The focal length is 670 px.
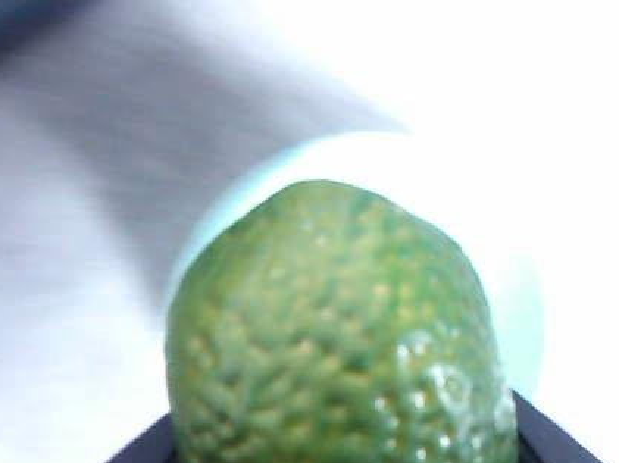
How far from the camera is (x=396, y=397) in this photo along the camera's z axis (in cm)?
7.6

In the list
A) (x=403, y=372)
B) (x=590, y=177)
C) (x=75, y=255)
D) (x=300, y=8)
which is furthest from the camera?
(x=590, y=177)

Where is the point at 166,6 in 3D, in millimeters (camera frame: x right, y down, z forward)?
(-50, -80, 243)

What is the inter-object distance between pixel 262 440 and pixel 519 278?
0.22m

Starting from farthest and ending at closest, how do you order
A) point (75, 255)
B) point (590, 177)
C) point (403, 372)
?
1. point (590, 177)
2. point (75, 255)
3. point (403, 372)

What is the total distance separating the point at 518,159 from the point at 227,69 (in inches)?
4.96

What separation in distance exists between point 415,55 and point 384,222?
7.64 inches

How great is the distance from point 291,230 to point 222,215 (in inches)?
6.45

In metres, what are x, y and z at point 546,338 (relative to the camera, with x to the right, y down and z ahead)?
(0.102, 0.046, 0.281)

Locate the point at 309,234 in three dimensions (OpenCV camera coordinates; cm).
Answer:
(0.0, 0.0, 8.4)

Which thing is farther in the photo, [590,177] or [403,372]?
[590,177]

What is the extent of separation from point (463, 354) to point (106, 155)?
0.18 metres

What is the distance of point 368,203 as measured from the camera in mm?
91

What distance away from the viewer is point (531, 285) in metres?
0.28

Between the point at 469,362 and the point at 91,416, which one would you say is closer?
the point at 469,362

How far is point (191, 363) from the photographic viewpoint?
0.275ft

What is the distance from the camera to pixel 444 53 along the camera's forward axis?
271mm

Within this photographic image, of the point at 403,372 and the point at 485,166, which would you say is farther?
the point at 485,166

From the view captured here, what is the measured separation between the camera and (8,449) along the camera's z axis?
0.23 m

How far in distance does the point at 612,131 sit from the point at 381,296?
252mm

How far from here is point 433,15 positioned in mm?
270

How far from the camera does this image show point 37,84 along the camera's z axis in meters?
0.23

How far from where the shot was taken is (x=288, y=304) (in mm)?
79
